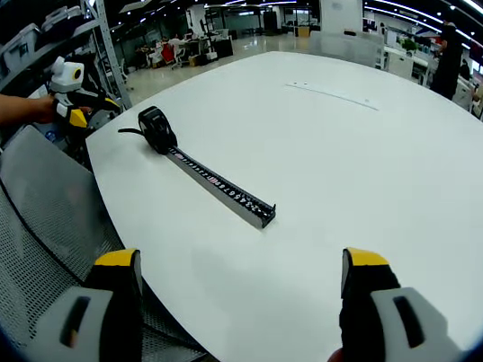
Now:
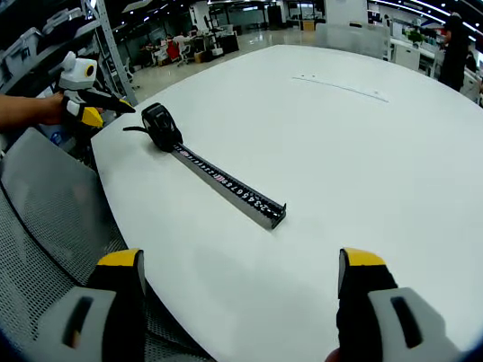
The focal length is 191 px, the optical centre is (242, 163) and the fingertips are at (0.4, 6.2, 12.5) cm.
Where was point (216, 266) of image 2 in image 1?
[209, 264]
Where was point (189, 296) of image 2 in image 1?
[184, 294]
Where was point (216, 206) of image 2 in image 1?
[208, 207]
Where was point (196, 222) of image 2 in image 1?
[190, 222]
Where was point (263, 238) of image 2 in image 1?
[255, 238]
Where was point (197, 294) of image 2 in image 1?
[192, 291]
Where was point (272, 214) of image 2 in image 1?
[262, 214]
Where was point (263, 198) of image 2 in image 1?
[254, 199]
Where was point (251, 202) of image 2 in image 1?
[243, 203]
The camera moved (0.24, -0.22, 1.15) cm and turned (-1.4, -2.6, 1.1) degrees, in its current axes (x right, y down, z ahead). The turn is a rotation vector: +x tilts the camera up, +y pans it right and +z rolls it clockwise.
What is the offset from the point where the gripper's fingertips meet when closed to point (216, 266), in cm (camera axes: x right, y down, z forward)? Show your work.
Same point in image 1: (209, 264)
Lens distortion: too large to triangulate
Estimated depth: about 18.0 cm
Right of the camera: about -2.8 cm
Down from the camera: about 11.0 cm
From the fingertips = (right, down, depth) - fingertips = (-2.8, 11.0, 18.0) - (0.4, 6.2, 12.5) = (-3.2, 4.8, 5.5) cm
Is that point where the fingertips would close? no
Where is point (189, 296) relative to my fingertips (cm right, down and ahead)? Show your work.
Same point in image 1: (184, 294)
Lens distortion: too large to triangulate
Estimated depth: about 15.6 cm
Right of the camera: about -5.5 cm
Down from the camera: about 13.9 cm
From the fingertips = (right, down, depth) - fingertips = (-5.5, 13.9, 15.6) - (0.4, 6.2, 12.5) = (-5.9, 7.7, 3.1) cm
Is that point where the fingertips would close? no
